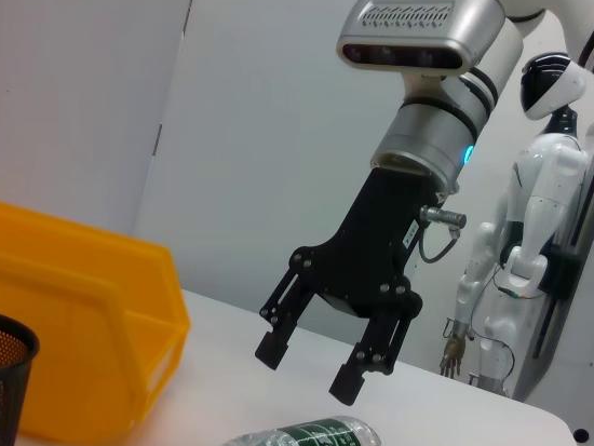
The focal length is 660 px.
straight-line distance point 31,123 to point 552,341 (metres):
1.710
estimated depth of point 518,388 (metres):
1.960
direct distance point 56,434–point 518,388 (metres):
1.756
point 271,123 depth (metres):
0.881
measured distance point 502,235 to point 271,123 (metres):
1.421
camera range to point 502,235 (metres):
2.111
